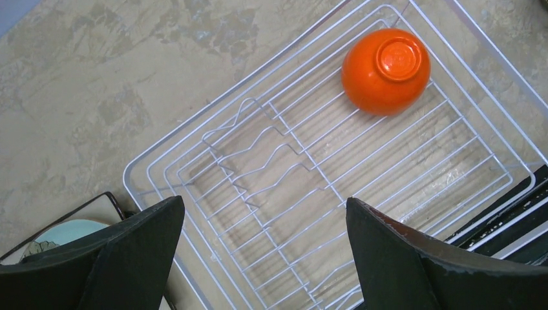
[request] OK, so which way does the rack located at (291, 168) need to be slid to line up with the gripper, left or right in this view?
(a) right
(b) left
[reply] (b)
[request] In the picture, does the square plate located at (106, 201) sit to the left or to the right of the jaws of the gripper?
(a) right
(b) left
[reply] (b)
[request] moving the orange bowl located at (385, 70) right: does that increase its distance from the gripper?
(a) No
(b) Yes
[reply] (b)
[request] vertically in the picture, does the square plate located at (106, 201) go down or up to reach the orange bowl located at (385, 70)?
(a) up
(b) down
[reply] (a)
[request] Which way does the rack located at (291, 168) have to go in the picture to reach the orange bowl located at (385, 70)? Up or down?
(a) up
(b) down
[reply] (a)
